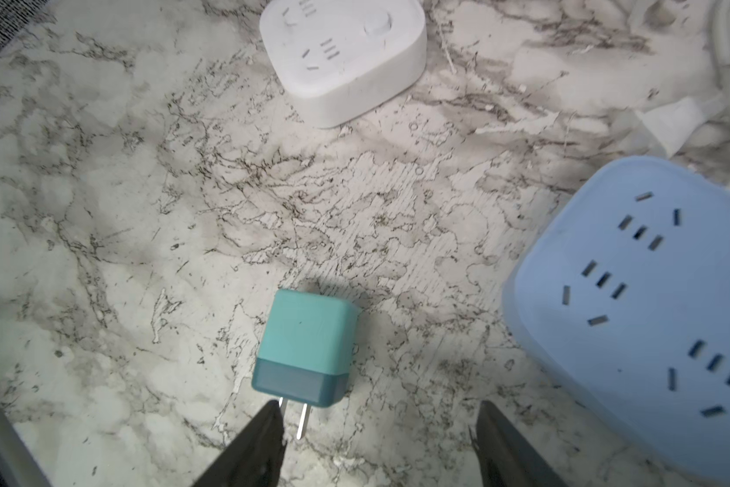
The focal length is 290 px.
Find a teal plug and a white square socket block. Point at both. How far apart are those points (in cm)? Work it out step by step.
Teal plug: pixel (305, 354), depth ≈ 13.5 cm
White square socket block: pixel (346, 50), depth ≈ 18.0 cm
Offset in the image plane ≈ 16.1 cm
Depth offset = 18.0 - 13.5 = 4.5 cm
Distance = √(offset in the image plane² + depth offset²) = √(16.1² + 4.5²) = 16.7 cm
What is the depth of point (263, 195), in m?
0.199
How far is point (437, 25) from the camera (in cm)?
21.3
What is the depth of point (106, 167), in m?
0.236
